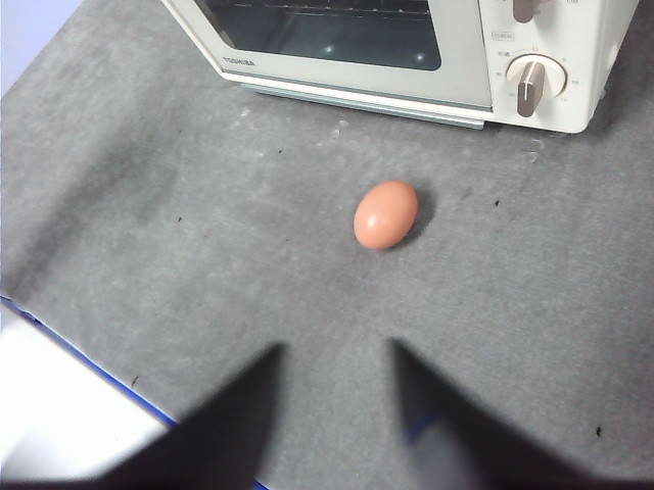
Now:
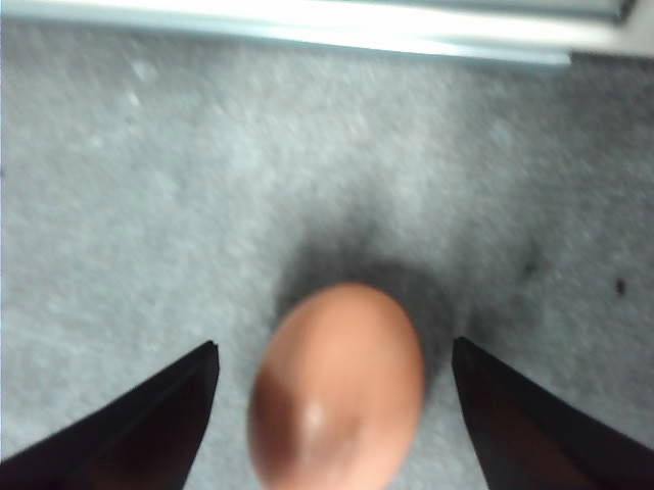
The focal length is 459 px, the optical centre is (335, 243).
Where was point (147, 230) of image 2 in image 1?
[331, 173]
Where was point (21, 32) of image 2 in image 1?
[300, 104]
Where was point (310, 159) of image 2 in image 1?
[397, 154]
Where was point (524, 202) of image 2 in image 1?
[470, 173]
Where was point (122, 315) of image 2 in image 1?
[313, 200]
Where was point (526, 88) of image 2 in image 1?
[480, 138]
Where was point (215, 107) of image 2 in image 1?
[367, 135]
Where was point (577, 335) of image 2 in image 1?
[478, 216]
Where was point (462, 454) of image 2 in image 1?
[427, 252]
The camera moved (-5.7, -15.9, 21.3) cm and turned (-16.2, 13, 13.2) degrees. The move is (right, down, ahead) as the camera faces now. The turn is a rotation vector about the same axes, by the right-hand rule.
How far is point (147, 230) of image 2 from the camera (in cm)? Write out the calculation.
Match in image 1: (331, 173)
Lens distortion: small
With the camera's turn undone = (331, 173) rotated by (16.2, -13, -13.2) degrees = (185, 42)
Parallax in y = 42 − 230 = -188 px
Pixels from centre = 42 − 243 = -201 px
Depth = (focal length × move down − pixels from centre × move ahead) ÷ parallax = (459 × (-15.9) − (-201) × 21.3) ÷ (-188) = (-7298.1 − (-4281.3)) ÷ (-188) = -3016.8 ÷ (-188) = 16.0 cm
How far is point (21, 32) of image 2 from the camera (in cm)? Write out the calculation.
Match in image 1: (300, 104)
Lens distortion: small
With the camera's turn undone = (300, 104) rotated by (16.2, -13, -13.2) degrees = (124, -40)
Parallax in x = 124 − 21 = 103 px
Pixels from centre = 124 − 335 = -211 px
Depth = (focal length × move right − pixels from centre × move ahead) ÷ parallax = (459 × (-5.7) − (-211) × 21.3) ÷ 103 = (-2616.3 − (-4494.3)) ÷ 103 = 1878 ÷ 103 = 18.2 cm
